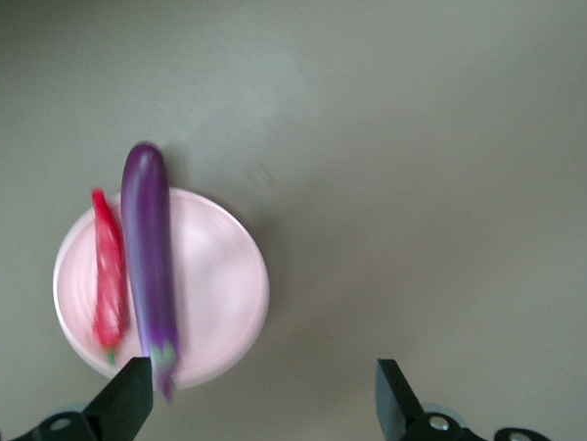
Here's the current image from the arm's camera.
### Is the spot at pixel (x=516, y=24) more distant from the camera than 0.8m? Format: JSON
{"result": false}

### distance from camera to the spot at pixel (x=205, y=253) (m)? Format: JSON
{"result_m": 0.389}

### I'm trying to tell which is farther from the camera, the spot at pixel (x=585, y=328) or the spot at pixel (x=401, y=122). Format: JSON
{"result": "spot at pixel (x=585, y=328)"}

